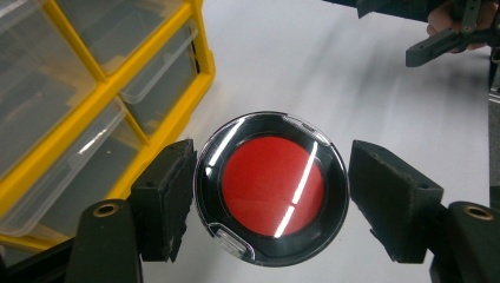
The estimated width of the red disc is 33 mm.
